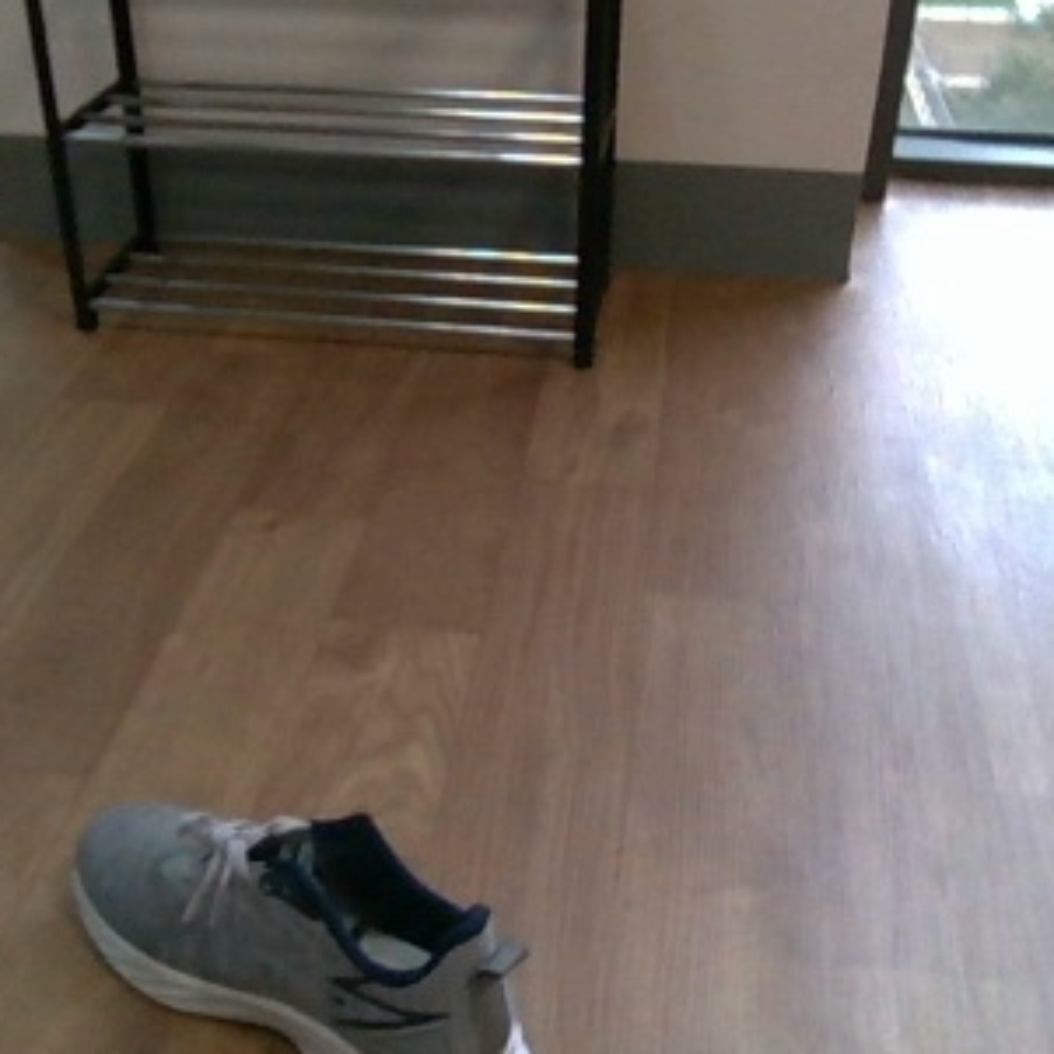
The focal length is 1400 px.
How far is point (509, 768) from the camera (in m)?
0.855
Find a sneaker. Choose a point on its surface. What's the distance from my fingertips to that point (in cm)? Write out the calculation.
Where the fingertips would meet: at (561, 851), depth ≈ 10.0 cm
Sneaker: at (292, 926), depth ≈ 62.8 cm
Ahead = object depth - fingertip depth = 62.8 - 10.0 = 52.8 cm
Right of the fingertips ≈ -8.0 cm
Down from the fingertips ≈ 15.2 cm
Straight-line distance = sqrt(ahead^2 + right^2 + down^2) = sqrt(52.8^2 + (-8.0)^2 + 15.2^2) = 55.5 cm
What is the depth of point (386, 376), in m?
1.316
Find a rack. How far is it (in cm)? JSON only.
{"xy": [152, 127], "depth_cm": 144.6}
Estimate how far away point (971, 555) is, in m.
1.054
